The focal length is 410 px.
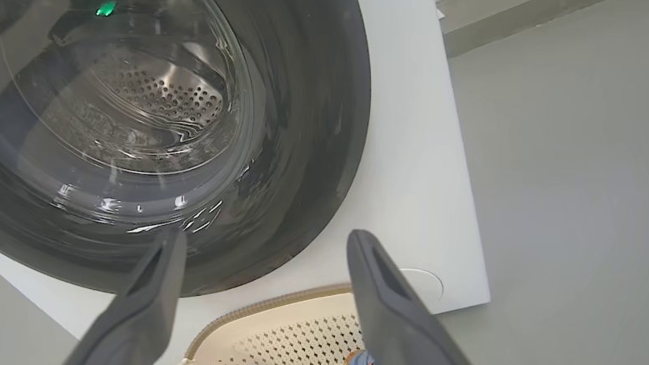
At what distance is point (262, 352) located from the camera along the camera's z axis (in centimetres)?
56.9

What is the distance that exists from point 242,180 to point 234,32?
14.7 centimetres

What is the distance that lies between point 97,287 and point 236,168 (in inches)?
9.18

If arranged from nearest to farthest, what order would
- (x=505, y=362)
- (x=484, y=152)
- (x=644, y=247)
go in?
(x=505, y=362) < (x=644, y=247) < (x=484, y=152)

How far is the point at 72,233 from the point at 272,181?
250mm

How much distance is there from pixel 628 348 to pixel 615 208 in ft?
0.750

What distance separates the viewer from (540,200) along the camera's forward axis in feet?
2.358

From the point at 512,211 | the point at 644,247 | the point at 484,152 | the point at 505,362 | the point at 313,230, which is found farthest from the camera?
the point at 484,152

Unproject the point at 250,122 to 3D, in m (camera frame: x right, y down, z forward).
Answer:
(-0.075, -0.059, 0.404)

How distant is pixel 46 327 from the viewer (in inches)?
33.59

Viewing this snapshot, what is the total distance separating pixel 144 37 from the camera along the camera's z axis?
0.381 meters

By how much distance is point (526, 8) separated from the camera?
1.143m

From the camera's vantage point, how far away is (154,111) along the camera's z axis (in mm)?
435

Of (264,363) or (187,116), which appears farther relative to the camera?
(264,363)

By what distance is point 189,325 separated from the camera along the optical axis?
0.561m

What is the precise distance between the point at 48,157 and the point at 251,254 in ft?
0.868

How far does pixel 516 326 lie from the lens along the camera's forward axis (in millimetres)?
564

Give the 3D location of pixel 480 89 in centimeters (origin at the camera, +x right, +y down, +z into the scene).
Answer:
(35.1, -21.3, 103.1)

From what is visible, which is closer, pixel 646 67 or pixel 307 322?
pixel 307 322

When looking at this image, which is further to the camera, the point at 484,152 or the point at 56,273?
the point at 484,152

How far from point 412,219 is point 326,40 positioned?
24.1 centimetres

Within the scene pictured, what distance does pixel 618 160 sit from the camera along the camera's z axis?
2.388ft

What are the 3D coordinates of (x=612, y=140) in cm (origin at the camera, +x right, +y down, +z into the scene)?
(47.6, -6.8, 76.7)
